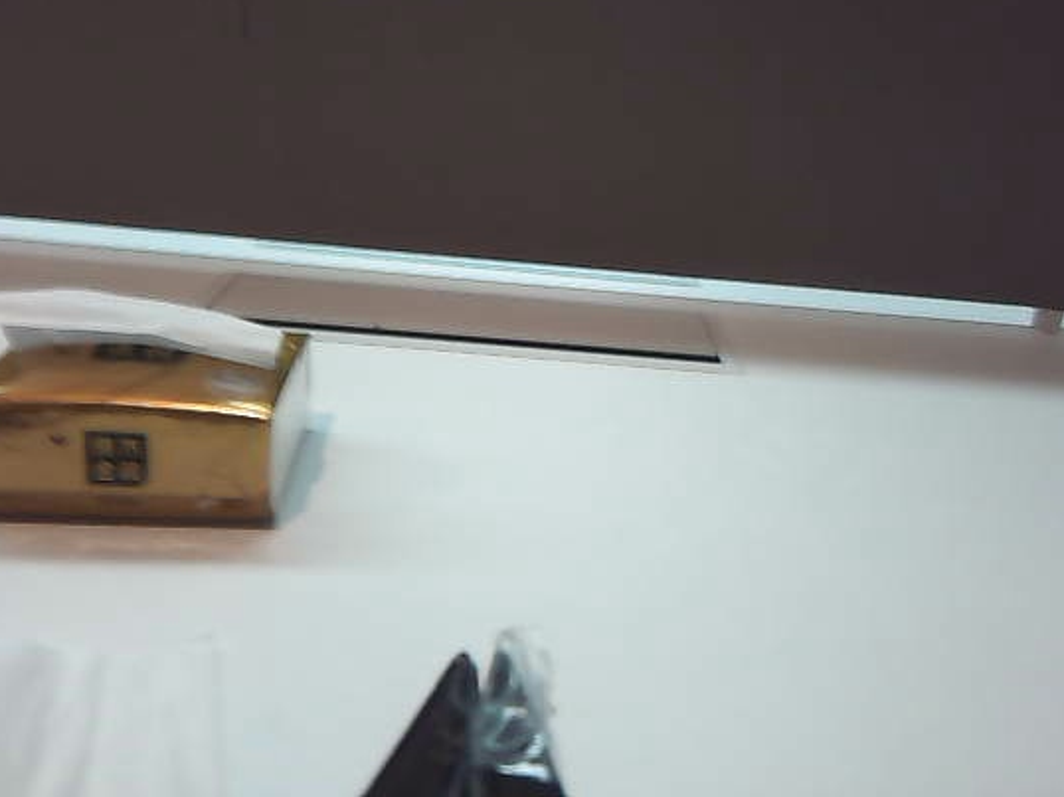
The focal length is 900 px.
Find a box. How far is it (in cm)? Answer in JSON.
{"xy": [125, 442], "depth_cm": 39.8}
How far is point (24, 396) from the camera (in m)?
0.390
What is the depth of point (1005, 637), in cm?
40.4
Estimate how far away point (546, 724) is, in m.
0.331
